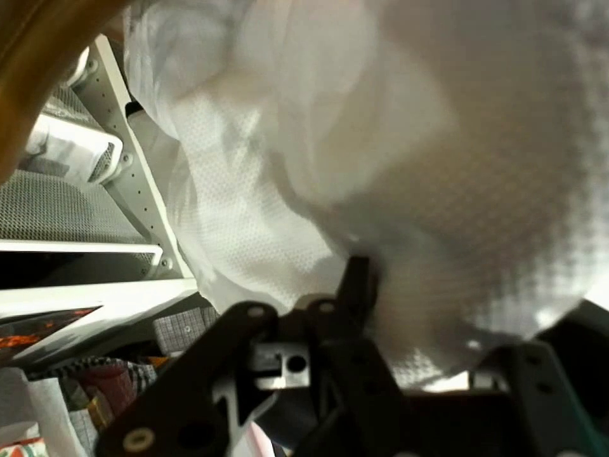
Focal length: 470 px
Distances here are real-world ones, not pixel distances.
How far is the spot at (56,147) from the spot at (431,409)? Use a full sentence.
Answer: The real-world distance between the spot at (56,147) and the spot at (431,409) is approximately 69.6 cm.
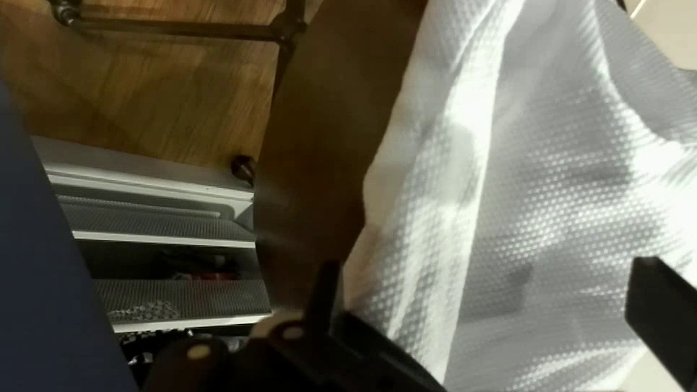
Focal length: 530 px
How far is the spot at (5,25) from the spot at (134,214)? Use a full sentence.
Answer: The real-world distance between the spot at (5,25) and the spot at (134,214) is approximately 30.2 cm.
